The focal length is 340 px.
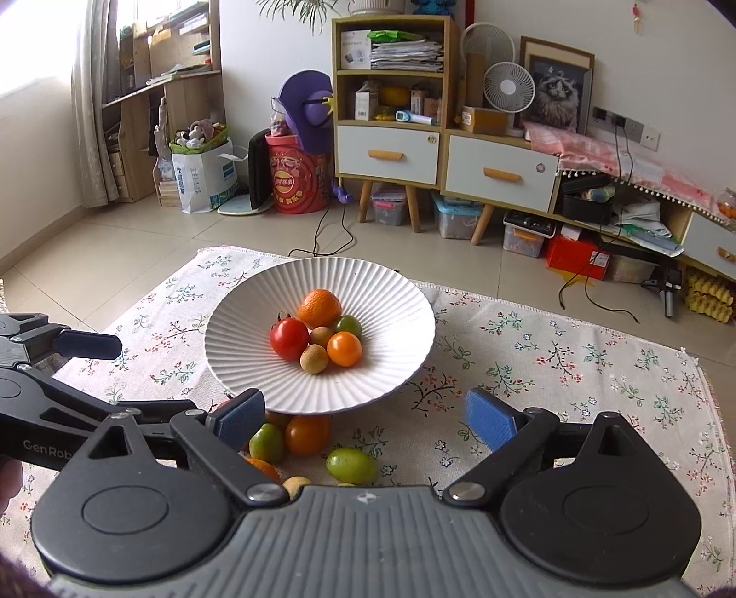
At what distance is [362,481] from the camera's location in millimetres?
206

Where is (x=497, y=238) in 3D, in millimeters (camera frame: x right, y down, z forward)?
(485, -270, 1175)

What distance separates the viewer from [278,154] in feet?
3.951

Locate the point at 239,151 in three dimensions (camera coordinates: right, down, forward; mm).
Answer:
(-583, -746, 1389)

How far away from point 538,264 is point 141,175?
7.089 feet

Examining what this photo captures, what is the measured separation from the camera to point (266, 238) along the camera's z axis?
120.5 centimetres

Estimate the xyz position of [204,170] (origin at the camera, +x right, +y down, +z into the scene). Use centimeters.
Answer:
(-70.8, -62.3, 129.6)

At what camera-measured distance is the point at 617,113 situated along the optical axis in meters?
0.826

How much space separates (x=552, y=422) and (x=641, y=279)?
4.244 feet

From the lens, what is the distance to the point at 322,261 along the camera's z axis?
372 millimetres

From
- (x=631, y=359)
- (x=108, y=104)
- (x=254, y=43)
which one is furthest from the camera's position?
(x=108, y=104)

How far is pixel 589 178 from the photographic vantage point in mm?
814

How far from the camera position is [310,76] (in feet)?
3.450

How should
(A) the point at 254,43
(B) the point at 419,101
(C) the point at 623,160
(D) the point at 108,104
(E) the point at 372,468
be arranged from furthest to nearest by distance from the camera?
(D) the point at 108,104 → (A) the point at 254,43 → (B) the point at 419,101 → (C) the point at 623,160 → (E) the point at 372,468

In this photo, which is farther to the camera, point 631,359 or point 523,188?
point 523,188

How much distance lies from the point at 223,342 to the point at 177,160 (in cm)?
142.0

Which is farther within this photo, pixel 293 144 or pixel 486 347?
pixel 293 144

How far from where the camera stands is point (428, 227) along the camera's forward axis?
1228 mm

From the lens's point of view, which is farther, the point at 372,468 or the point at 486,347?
the point at 486,347

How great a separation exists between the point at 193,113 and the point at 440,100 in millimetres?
1195

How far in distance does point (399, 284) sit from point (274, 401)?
0.173 m

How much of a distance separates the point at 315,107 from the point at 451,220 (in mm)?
636

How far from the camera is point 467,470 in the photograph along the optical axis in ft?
0.730
